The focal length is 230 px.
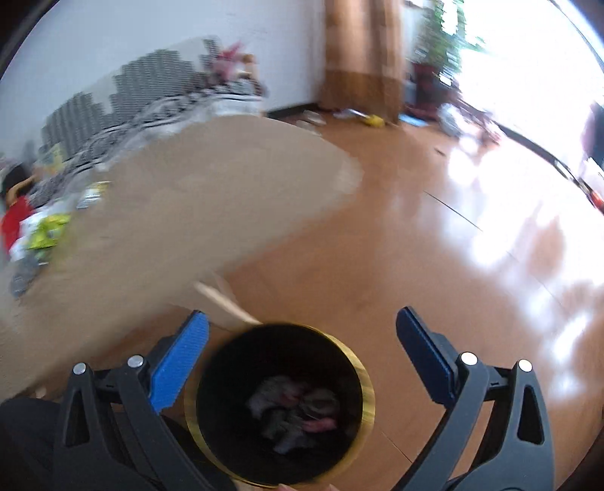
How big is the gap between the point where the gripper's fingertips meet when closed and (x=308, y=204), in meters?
0.110

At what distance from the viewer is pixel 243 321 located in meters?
0.376

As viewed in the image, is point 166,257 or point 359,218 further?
point 359,218

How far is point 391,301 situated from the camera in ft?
2.153

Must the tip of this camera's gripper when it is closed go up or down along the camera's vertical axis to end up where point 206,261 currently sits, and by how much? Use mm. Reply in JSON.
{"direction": "up", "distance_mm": 25}

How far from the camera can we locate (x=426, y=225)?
87.1cm

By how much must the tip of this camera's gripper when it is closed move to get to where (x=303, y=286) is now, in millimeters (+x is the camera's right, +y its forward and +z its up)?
(0, 594, -85)

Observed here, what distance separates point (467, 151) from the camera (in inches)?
53.75

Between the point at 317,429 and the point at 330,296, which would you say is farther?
the point at 330,296

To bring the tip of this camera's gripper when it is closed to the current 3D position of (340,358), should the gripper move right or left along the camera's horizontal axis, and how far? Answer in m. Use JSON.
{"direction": "right", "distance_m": 0.054}

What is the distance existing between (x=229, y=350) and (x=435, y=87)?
2376 mm

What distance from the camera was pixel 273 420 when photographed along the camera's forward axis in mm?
392

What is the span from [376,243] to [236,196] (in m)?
0.683

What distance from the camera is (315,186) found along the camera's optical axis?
23.0 centimetres

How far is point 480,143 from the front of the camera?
149.6 centimetres

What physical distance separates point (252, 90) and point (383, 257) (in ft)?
3.401

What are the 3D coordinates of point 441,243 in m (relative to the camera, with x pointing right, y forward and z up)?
(0.545, 0.797, 0.015)

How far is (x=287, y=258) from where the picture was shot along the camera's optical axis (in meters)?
0.805

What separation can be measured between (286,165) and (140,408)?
0.889 ft

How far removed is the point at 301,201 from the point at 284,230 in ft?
0.129

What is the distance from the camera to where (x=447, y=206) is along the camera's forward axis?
0.943m

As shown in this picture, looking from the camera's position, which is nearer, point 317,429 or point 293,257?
point 317,429

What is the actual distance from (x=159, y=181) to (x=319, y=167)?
243 mm

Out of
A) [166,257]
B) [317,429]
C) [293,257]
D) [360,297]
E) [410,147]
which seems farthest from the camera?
[410,147]

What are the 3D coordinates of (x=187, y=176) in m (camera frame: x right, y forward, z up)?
(-0.162, 0.285, 0.099)

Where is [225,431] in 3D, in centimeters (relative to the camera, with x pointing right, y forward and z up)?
(-13.4, 28.7, -31.5)

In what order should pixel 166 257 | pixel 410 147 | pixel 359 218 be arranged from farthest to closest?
pixel 410 147 > pixel 359 218 > pixel 166 257
